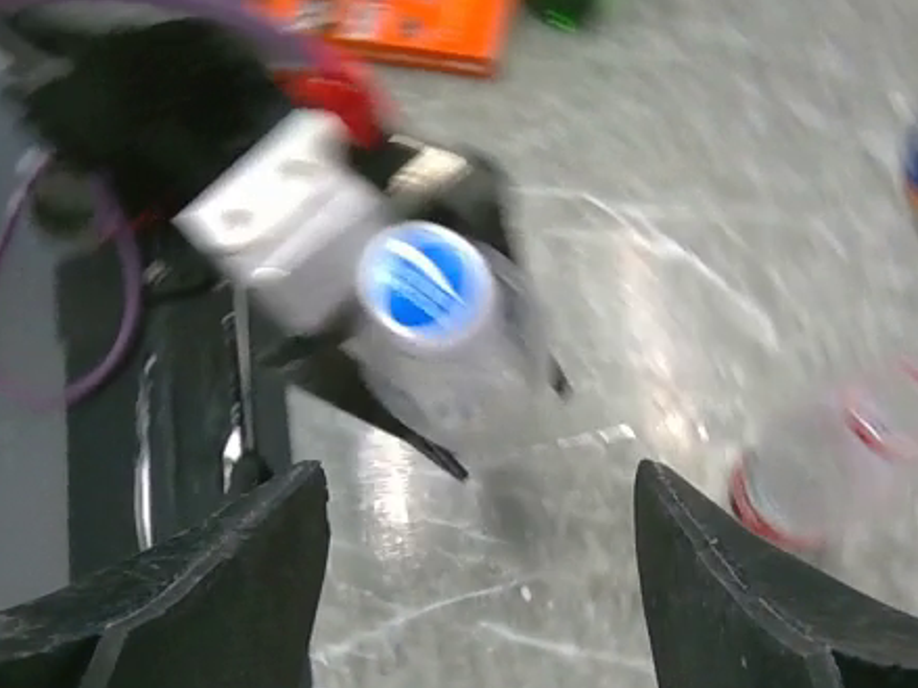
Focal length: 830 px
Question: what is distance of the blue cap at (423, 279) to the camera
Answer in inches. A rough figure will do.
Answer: 8

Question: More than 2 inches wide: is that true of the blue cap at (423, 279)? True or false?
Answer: false

